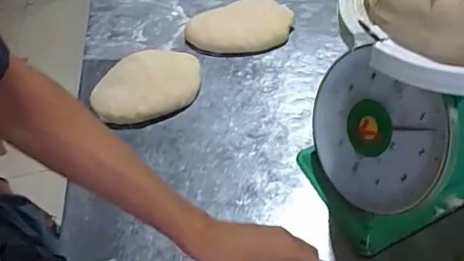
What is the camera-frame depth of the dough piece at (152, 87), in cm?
74.2
